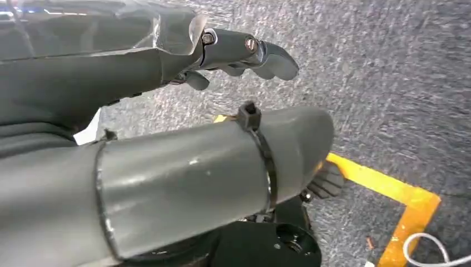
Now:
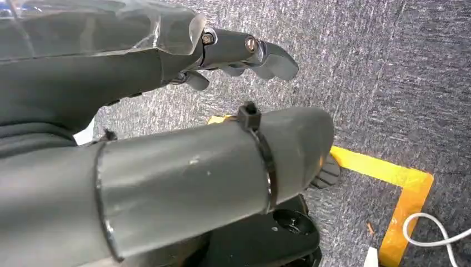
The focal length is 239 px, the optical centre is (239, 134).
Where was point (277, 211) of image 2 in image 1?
[281, 226]
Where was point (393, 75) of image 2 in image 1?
[408, 91]
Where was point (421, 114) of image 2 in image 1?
[433, 133]
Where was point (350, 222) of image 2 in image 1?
[349, 234]
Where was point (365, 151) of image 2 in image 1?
[371, 164]
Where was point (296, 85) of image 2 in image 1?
[307, 92]
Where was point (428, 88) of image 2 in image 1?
[443, 107]
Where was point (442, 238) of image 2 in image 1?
[442, 260]
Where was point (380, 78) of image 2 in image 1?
[394, 92]
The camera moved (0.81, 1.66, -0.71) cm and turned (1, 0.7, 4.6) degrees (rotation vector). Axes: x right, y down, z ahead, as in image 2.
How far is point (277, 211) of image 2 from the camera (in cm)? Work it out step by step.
Same point in image 1: (281, 226)
Lens distortion: small
Corrected for the turn = (281, 226) rotated by (-1, -0.7, -4.6) degrees = (286, 227)
Shift in y = 227 − 211 = 16 px
Pixels from centre = 227 − 134 = 93 px
Depth = (focal length × move down − pixels from centre × move ahead) / shift = (239 × 1.66 − 93 × (-0.71)) / 16 = (396.74 − (-66.03)) / 16 = 462.77 / 16 = 28.9 cm
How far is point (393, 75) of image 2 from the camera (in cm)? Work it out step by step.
Same point in image 1: (408, 91)
Lens distortion: small
Corrected for the turn = (408, 91) rotated by (-1, -0.7, -4.6) degrees = (399, 83)
Shift in y = 83 − 75 = 8 px, too small to triangulate
Depth ≈ 50.2 cm
